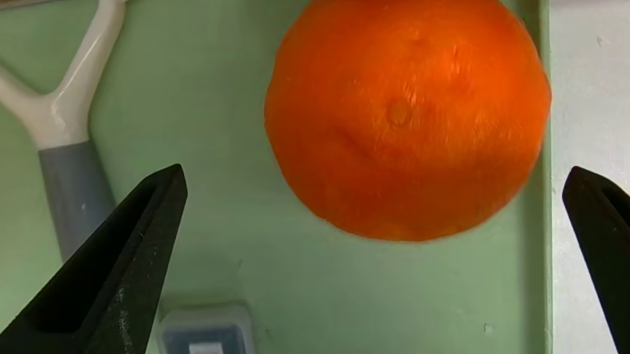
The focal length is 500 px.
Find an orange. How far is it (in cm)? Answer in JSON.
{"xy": [409, 93], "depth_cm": 10.8}
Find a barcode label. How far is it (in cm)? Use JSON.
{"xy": [206, 352], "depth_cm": 19.5}
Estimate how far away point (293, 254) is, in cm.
20.1
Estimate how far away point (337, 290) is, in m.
0.205
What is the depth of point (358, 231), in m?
0.127
